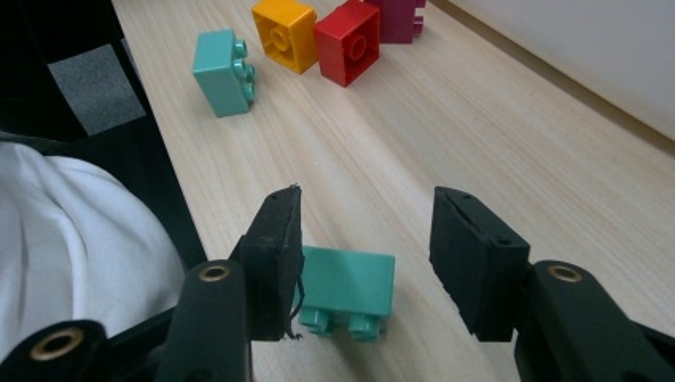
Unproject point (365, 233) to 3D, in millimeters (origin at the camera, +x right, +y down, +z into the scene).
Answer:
(12, 18, 148)

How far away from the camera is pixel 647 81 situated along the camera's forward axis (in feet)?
0.466

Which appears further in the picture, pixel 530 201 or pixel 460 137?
pixel 460 137

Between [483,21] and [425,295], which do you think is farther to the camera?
[483,21]

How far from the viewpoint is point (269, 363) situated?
0.125 metres

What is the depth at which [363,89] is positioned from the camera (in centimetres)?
19.3

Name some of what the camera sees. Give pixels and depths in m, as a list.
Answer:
- teal brick [349, 288]: 0.109 m
- orange brick [284, 32]: 0.188 m
- red brick [347, 42]: 0.179 m

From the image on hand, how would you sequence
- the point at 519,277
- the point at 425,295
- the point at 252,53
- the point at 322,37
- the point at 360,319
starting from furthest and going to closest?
the point at 252,53
the point at 322,37
the point at 425,295
the point at 360,319
the point at 519,277

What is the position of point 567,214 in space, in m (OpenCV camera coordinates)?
(0.096, 0.010, 0.143)

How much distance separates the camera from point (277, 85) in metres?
0.201

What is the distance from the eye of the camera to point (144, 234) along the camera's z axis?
0.623 feet

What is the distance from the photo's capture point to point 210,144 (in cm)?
18.3

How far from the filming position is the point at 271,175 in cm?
16.8

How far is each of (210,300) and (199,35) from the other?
164 mm

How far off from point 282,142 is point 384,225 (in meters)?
0.069

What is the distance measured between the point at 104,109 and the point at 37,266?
1.215 m

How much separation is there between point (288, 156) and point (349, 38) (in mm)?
69

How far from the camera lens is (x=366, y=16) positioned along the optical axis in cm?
17.6
